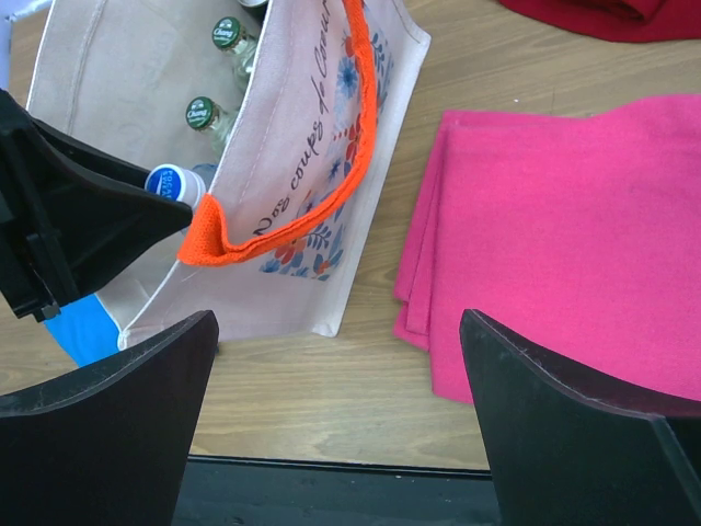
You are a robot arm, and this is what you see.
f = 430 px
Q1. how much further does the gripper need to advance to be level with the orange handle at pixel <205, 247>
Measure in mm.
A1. 72 mm.

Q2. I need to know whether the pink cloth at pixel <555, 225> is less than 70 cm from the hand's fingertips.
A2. Yes.

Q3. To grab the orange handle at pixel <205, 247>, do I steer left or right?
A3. Left.

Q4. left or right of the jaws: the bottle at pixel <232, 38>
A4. Left.

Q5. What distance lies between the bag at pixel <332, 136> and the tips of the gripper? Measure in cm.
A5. 20.1 cm.

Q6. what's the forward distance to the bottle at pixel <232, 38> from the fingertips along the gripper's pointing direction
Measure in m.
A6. 0.280 m.

